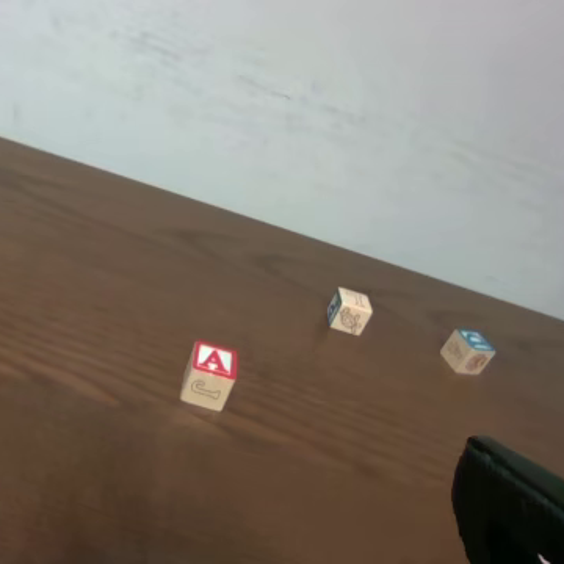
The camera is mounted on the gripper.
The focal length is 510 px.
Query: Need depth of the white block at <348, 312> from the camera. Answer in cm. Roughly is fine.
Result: Roughly 46 cm from the viewpoint.
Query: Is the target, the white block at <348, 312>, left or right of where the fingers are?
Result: Right!
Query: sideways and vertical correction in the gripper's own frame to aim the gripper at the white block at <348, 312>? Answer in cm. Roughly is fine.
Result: Shift 12 cm right and 15 cm down.
